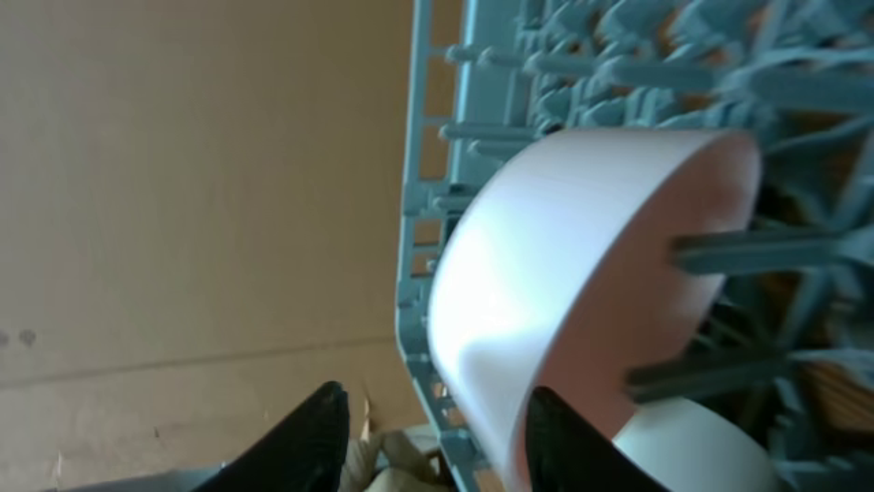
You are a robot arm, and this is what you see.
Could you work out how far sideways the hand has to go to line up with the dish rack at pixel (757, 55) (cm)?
13.3 to the right
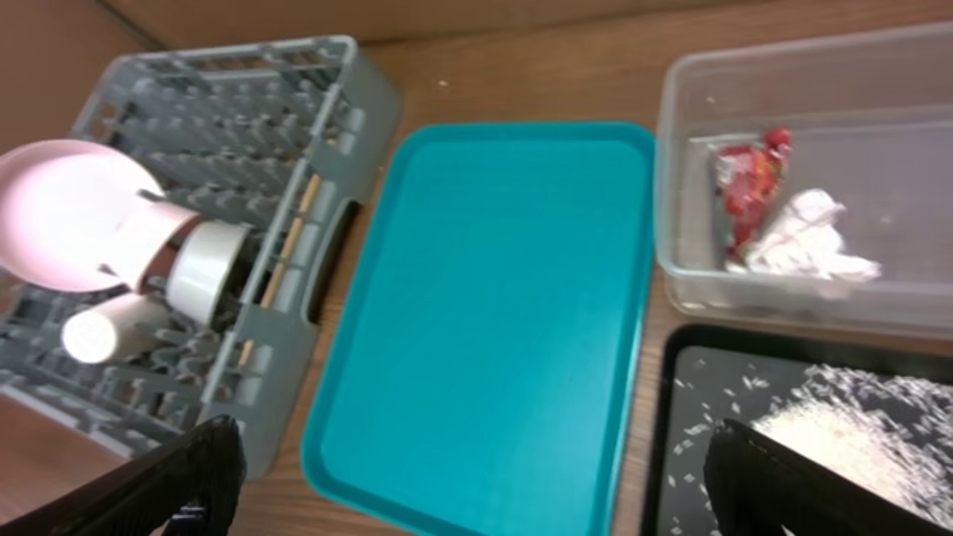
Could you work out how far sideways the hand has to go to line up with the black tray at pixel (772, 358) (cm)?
23.0 to the right
